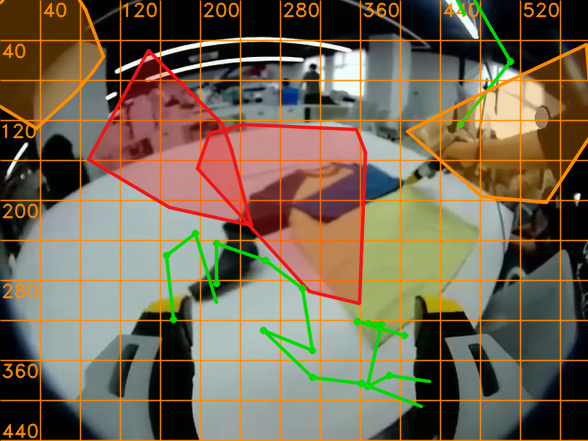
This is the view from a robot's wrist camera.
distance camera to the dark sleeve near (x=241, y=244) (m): 0.26
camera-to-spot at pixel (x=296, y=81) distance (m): 5.11
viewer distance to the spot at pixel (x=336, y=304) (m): 0.22
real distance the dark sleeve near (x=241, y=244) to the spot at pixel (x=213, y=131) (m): 4.81
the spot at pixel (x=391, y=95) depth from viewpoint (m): 3.36
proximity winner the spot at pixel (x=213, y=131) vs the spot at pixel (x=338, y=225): spot at pixel (x=338, y=225)
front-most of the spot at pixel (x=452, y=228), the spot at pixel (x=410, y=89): spot at pixel (x=452, y=228)
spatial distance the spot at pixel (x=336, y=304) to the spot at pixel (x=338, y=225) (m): 0.16
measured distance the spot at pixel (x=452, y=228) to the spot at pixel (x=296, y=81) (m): 6.44
